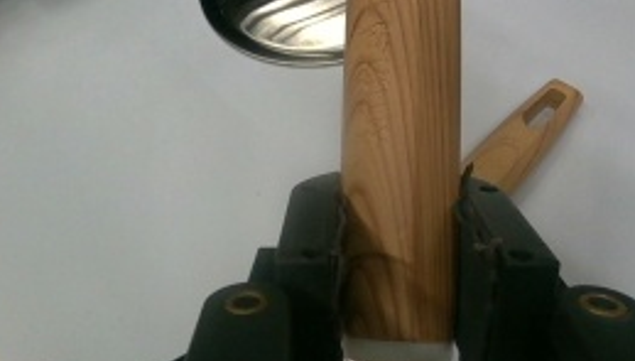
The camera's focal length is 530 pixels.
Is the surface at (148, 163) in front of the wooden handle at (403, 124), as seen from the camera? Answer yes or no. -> No
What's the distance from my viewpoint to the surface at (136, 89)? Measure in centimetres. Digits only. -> 27.9
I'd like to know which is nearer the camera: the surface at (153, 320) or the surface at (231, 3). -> surface at (153, 320)
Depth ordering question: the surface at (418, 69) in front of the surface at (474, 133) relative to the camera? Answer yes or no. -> Yes
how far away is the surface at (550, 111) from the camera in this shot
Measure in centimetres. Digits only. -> 21.9
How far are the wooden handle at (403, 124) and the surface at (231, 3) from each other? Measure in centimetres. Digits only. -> 21.3
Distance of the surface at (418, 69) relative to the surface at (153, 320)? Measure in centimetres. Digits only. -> 16.7
